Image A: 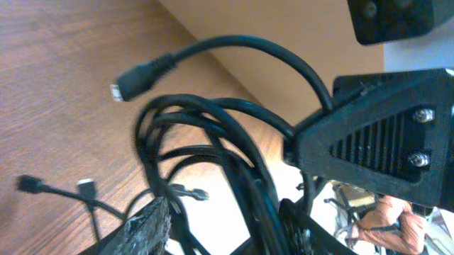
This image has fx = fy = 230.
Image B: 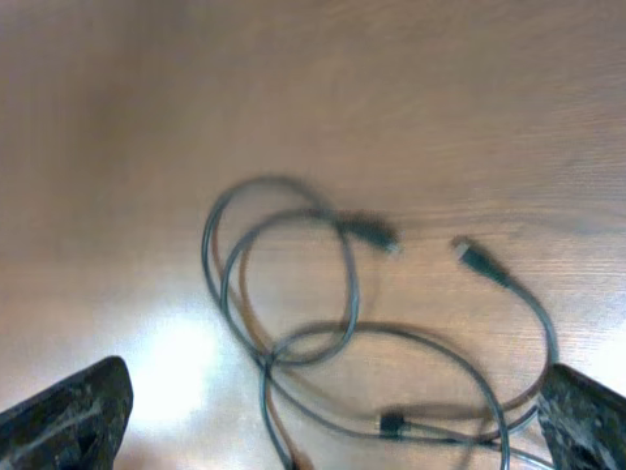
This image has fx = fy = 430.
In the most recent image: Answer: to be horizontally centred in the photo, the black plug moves left.
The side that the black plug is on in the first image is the left.
